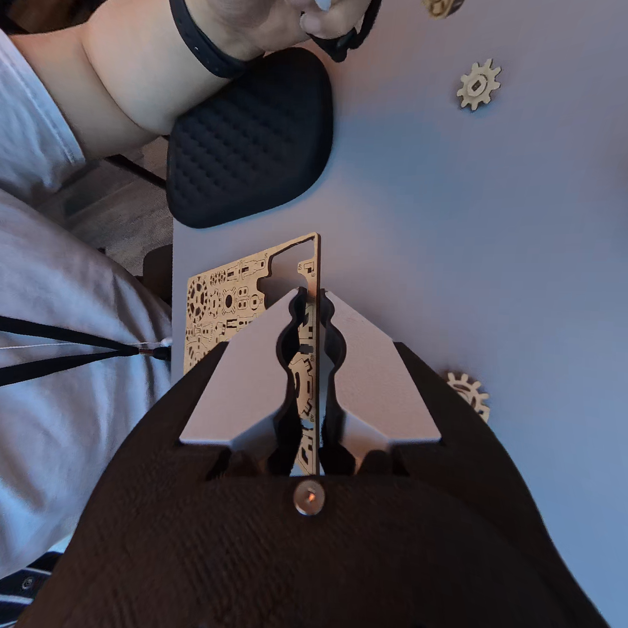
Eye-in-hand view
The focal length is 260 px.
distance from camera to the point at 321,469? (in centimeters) 17 centimeters.
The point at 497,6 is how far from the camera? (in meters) 0.16 meters.
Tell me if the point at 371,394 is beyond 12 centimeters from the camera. No.
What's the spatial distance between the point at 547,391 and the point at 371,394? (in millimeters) 123 millimeters.
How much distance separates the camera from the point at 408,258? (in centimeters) 17 centimeters.
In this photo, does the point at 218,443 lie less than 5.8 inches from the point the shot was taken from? Yes.
